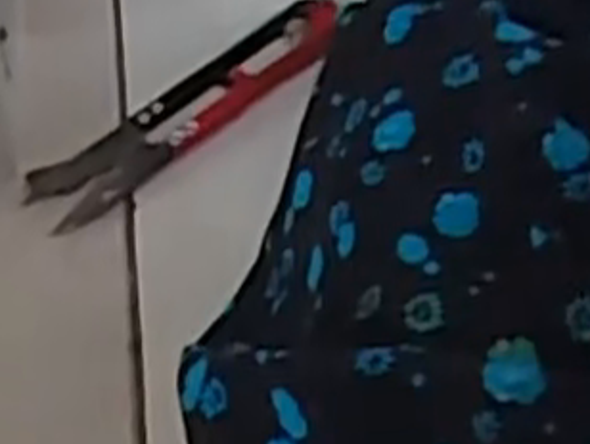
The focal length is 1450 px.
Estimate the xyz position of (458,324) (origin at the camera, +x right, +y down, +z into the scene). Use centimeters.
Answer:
(3.0, 1.9, 27.8)

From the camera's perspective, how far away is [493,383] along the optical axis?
24.9 cm

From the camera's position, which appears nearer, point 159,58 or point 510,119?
point 510,119

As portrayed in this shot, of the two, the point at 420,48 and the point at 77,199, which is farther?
the point at 77,199

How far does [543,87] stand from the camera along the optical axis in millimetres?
299

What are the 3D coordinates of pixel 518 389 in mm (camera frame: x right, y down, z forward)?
(37, 28, 250)

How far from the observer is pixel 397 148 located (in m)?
0.307

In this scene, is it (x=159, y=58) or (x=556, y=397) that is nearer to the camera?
(x=556, y=397)

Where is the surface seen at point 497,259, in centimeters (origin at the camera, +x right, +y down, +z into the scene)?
(3.9, 0.7, 28.4)

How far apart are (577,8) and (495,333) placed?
0.080 meters

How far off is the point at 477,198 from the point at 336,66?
6.4cm

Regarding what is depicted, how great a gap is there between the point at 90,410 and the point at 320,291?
0.069m

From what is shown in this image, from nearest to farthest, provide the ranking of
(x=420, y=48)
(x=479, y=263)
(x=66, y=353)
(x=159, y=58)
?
(x=479, y=263), (x=420, y=48), (x=66, y=353), (x=159, y=58)

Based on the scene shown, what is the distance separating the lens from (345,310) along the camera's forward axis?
294 mm

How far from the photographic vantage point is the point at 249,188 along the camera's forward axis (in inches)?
15.23

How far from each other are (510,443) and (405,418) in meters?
0.018

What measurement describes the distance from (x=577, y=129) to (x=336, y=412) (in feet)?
0.267

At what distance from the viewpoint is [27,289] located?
0.367m

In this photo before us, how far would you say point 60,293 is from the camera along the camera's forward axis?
0.365 m

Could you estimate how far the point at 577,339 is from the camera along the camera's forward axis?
0.279 m

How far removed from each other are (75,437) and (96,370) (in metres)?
0.018

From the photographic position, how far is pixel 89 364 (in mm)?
350

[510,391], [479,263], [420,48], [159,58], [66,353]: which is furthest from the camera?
[159,58]
